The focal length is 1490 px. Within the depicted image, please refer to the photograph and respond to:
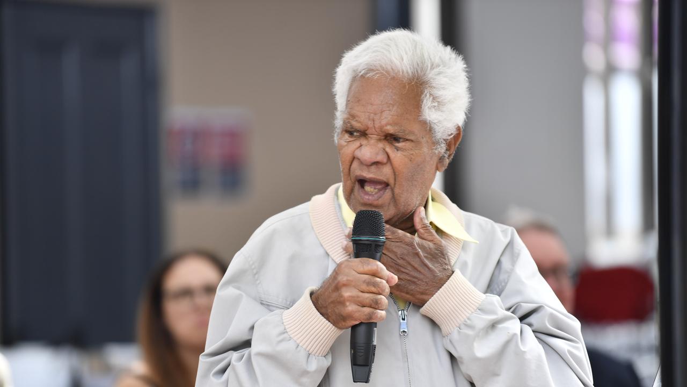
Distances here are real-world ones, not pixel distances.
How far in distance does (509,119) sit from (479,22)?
0.64 meters

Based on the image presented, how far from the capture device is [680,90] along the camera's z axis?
232cm

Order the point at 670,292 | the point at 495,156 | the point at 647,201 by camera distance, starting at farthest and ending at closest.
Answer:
1. the point at 647,201
2. the point at 495,156
3. the point at 670,292

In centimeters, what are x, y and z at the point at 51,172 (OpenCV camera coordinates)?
(-184, -13, 936)

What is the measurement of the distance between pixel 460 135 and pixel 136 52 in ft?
22.7

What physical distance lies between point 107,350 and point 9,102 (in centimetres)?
173

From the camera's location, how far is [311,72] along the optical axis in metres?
10.4

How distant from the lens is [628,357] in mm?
9055

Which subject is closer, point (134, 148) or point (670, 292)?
point (670, 292)

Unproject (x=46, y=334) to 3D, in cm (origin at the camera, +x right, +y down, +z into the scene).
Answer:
(-187, 89, 937)

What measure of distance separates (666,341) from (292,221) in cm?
75

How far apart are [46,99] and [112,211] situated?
878mm

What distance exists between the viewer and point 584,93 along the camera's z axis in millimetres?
9977

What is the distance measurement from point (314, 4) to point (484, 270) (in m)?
7.85

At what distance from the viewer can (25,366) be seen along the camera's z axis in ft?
23.8

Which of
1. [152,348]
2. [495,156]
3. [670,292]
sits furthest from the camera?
[495,156]

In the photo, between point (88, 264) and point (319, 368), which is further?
point (88, 264)

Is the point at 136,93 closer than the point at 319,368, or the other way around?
the point at 319,368

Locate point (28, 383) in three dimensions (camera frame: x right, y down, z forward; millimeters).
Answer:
(-1479, 891, 6988)

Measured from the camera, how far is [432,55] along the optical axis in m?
2.62

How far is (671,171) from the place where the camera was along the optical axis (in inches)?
92.9

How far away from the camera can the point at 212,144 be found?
999cm

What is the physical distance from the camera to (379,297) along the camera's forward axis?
2297 mm
